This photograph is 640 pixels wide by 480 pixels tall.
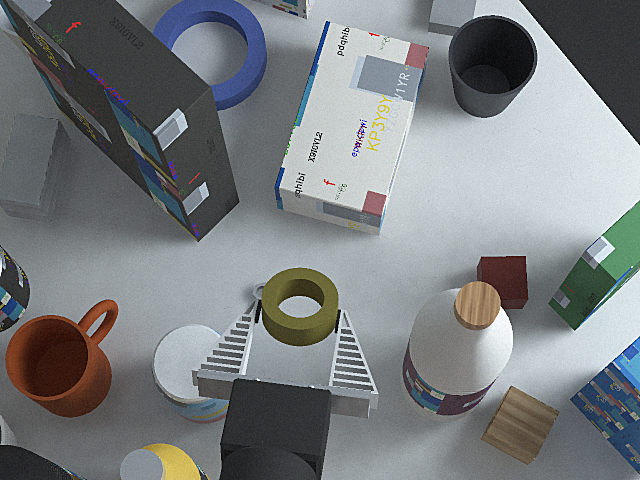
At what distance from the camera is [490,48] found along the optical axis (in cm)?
120.9

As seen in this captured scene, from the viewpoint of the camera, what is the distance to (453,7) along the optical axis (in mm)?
1232

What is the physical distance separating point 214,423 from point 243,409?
36.7cm

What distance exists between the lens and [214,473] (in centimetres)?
113.9

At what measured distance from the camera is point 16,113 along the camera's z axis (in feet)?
3.855

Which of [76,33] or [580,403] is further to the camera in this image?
[580,403]

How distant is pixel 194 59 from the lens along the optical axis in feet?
4.084

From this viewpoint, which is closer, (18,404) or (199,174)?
(199,174)

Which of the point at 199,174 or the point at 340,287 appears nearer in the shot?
the point at 199,174

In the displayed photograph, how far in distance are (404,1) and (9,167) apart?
1.329 feet

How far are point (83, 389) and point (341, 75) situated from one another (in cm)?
35.7

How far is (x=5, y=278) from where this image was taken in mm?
1096

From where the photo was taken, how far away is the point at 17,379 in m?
1.082

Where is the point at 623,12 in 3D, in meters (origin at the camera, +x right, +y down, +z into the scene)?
(0.483, -0.362, 2.082)

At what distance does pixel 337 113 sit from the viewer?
3.802 ft

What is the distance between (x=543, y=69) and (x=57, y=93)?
0.452m

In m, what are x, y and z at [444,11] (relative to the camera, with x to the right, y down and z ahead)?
(0.117, -0.215, 1.231)

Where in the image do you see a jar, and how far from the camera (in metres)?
[178, 372], 1.045 metres
